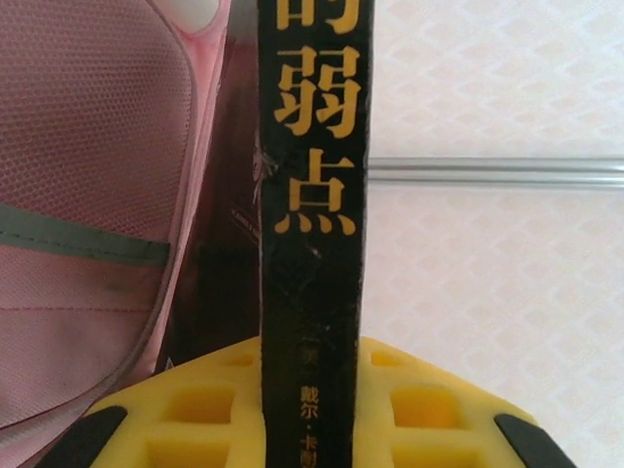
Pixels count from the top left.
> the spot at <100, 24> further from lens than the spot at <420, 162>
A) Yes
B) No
B
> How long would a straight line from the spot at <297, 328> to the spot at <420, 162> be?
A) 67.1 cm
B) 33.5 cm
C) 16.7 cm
A
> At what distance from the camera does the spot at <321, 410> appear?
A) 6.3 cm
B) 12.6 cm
A
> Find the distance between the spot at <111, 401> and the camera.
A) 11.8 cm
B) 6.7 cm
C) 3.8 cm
B
